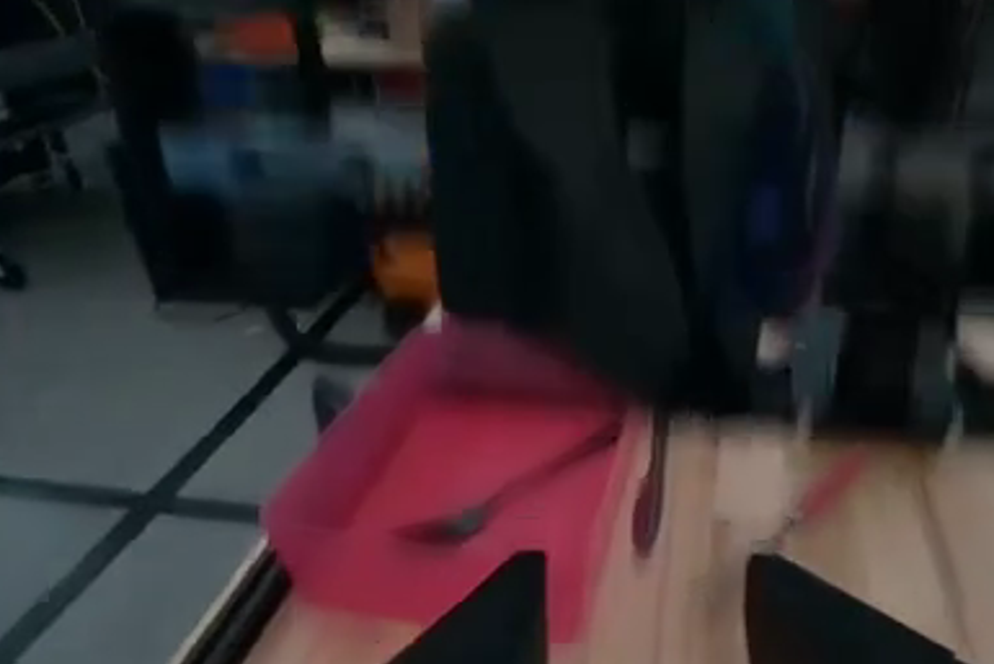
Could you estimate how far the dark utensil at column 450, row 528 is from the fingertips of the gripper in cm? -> ~44.6 centimetres
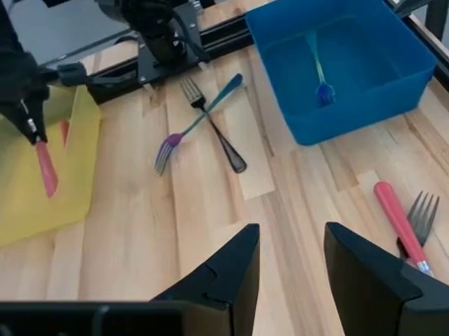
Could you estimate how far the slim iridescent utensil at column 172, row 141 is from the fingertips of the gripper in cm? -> ~40.0 centimetres
